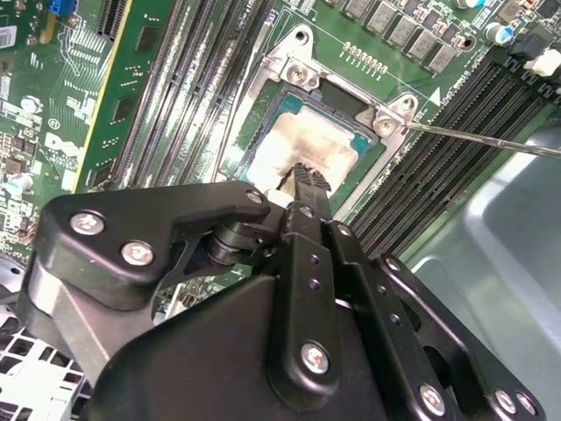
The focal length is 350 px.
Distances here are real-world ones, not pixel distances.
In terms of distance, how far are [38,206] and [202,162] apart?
0.317 ft

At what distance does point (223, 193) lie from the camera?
0.107 meters

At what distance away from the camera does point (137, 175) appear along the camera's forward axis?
172mm

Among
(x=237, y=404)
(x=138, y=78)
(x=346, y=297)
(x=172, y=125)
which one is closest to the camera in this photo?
(x=237, y=404)

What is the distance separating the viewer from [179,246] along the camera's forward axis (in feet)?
0.316

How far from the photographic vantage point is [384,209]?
0.186 m

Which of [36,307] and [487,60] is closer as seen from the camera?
[36,307]

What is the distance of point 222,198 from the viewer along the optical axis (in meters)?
0.104

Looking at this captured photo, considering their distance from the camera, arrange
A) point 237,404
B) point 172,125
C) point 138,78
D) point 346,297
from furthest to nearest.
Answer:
point 172,125 > point 138,78 > point 346,297 > point 237,404

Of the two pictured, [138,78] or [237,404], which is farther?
[138,78]

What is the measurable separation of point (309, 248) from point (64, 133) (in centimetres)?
13.7

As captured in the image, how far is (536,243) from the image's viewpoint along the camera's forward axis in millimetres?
147

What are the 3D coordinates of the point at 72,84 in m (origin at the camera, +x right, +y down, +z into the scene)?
(-0.091, -0.055, 0.151)

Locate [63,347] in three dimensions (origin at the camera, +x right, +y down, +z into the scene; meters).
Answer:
(-0.045, 0.029, 0.072)

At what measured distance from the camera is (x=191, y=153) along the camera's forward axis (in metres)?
0.168

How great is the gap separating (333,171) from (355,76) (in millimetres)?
43

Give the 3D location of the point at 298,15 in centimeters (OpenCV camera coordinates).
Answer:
(0.8, -7.6, 13.7)

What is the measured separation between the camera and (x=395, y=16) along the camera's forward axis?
0.444 ft

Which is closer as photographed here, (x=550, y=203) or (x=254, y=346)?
(x=254, y=346)

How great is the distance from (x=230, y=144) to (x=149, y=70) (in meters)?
0.046

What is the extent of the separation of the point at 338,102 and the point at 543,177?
10.0cm

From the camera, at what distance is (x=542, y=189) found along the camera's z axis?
15.6cm
